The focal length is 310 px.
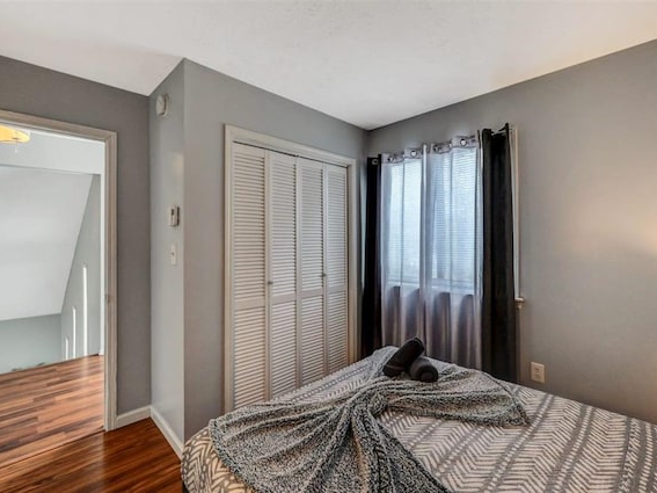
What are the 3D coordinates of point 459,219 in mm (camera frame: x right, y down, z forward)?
(1023, -209, 2441)

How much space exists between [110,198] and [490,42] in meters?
2.64

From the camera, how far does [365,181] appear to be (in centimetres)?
314

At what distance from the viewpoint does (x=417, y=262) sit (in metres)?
2.73

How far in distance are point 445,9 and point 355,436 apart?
195 centimetres

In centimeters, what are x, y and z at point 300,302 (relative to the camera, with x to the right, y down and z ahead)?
(-23, 45, 258)

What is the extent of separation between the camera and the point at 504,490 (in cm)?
102

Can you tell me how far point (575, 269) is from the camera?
6.51 ft

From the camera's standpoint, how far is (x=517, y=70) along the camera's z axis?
2046mm

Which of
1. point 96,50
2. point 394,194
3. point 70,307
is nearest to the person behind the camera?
point 96,50

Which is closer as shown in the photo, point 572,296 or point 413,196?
point 572,296

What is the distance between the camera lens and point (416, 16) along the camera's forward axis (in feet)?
5.13

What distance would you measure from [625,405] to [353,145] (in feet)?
8.86

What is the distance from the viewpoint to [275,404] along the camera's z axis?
1.49 metres

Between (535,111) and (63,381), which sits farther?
(63,381)

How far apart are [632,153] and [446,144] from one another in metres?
1.11

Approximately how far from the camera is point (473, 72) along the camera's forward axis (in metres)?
2.07

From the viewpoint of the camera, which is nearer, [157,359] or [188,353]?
[188,353]

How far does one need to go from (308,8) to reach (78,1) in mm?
1074

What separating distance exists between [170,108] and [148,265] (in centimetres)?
116

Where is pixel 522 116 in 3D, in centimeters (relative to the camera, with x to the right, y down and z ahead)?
(136, -91, 220)

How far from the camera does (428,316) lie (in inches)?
102

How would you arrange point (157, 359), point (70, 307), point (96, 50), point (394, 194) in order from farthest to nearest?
point (70, 307)
point (394, 194)
point (157, 359)
point (96, 50)
